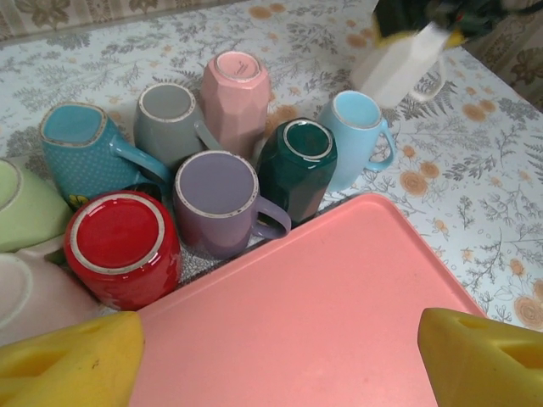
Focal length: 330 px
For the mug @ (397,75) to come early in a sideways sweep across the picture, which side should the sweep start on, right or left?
right
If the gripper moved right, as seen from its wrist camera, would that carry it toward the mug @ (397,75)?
yes
